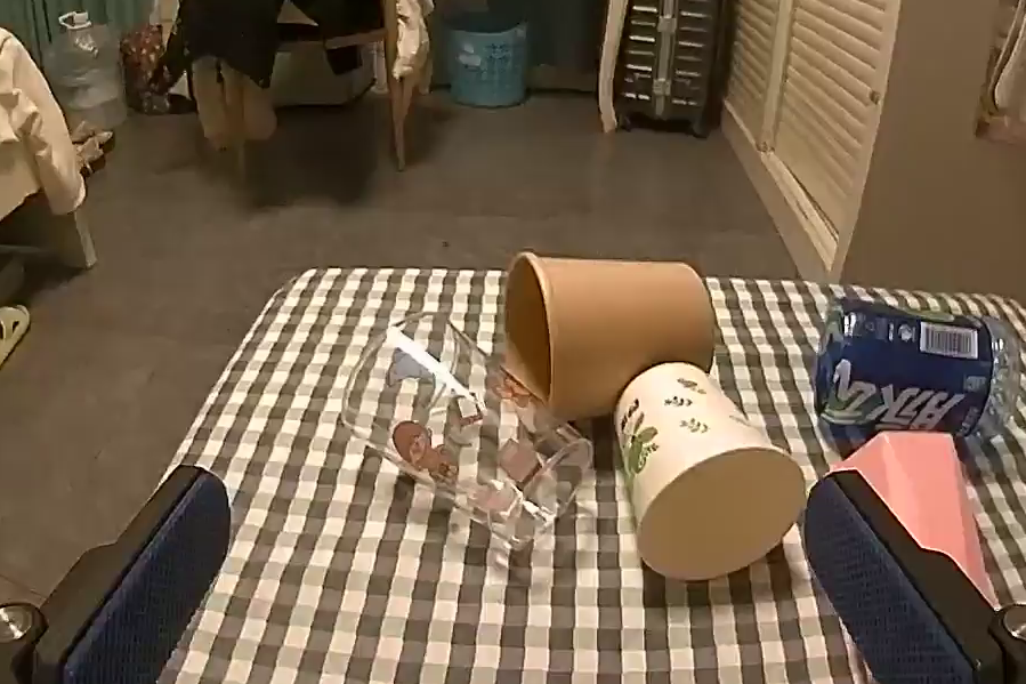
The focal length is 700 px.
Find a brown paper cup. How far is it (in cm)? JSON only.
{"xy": [583, 324], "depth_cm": 31.5}
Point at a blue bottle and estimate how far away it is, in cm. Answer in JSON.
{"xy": [887, 367], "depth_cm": 31.3}
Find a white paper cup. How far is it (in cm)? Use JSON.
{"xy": [716, 490], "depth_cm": 25.0}
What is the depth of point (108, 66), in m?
2.208
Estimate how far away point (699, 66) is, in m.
2.148
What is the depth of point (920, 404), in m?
0.314
